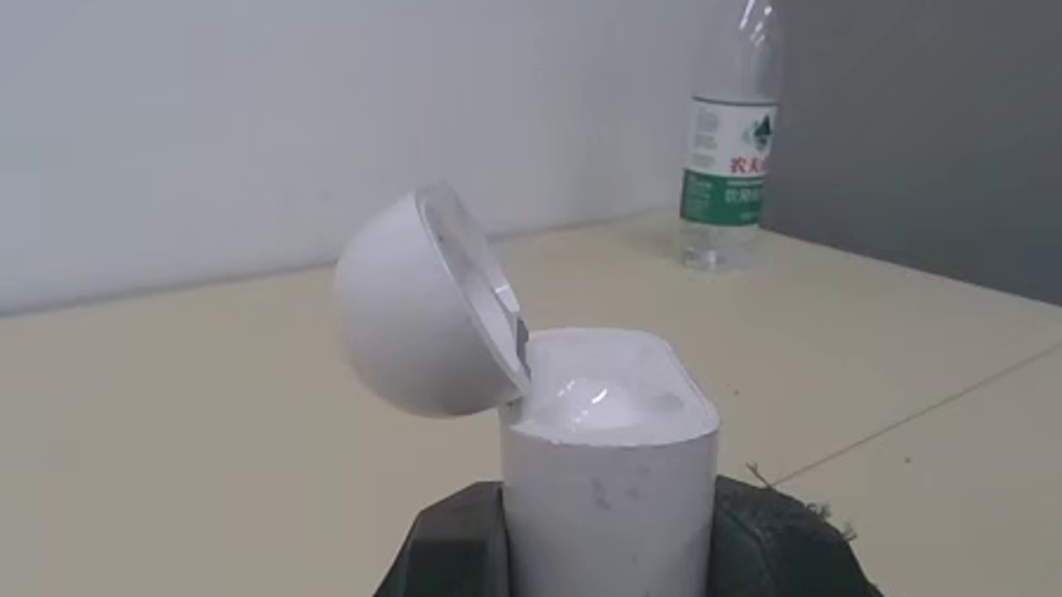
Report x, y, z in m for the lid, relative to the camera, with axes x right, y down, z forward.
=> (-0.008, -0.009, 0.078)
